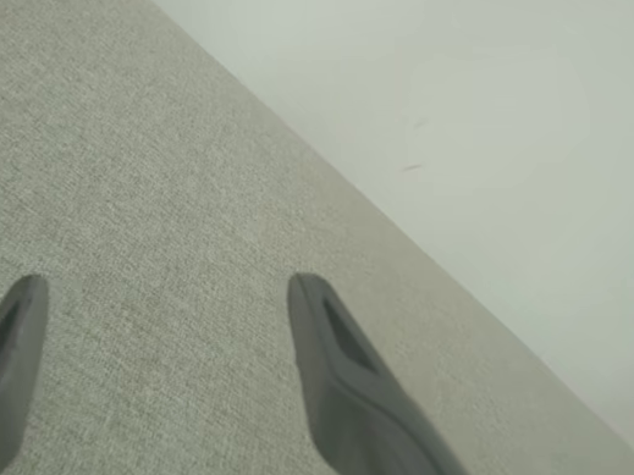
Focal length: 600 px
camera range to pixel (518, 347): 55 cm
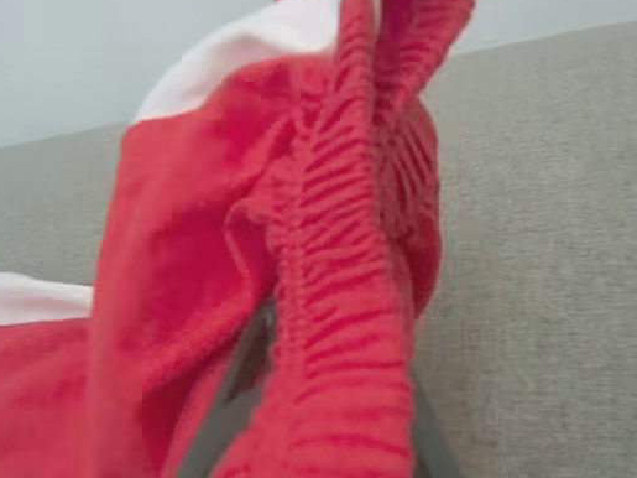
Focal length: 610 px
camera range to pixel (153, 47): 63 cm
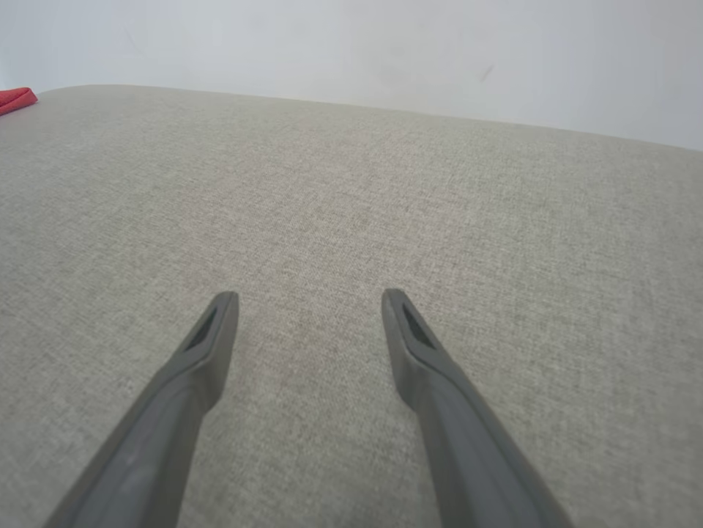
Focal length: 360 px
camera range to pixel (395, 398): 10 cm
